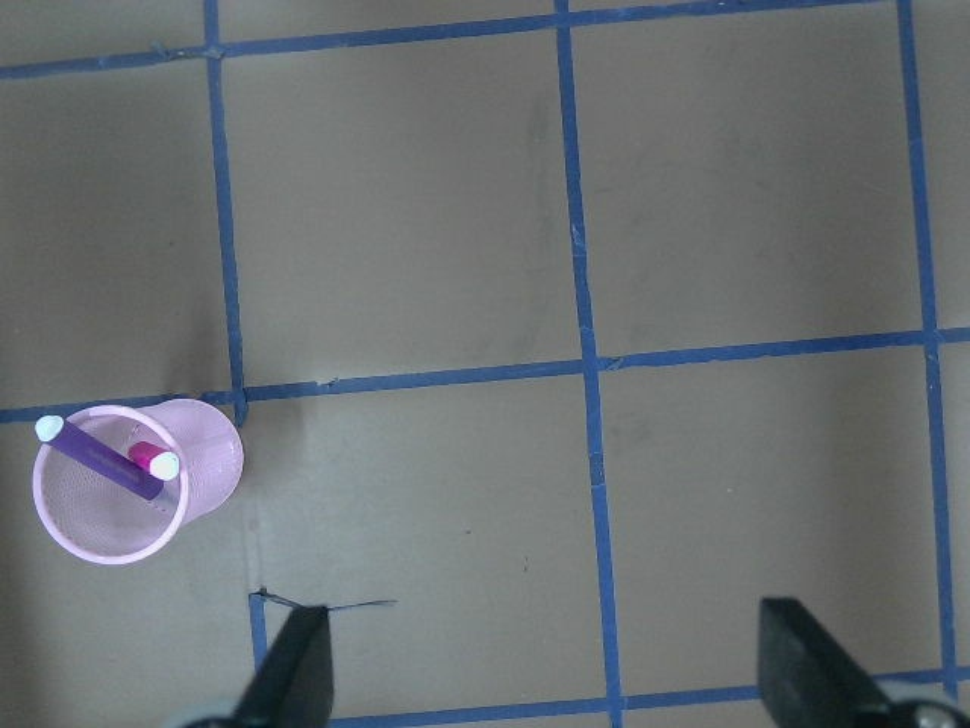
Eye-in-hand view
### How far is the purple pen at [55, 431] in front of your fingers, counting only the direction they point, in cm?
21.8

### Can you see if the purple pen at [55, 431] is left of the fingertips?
yes

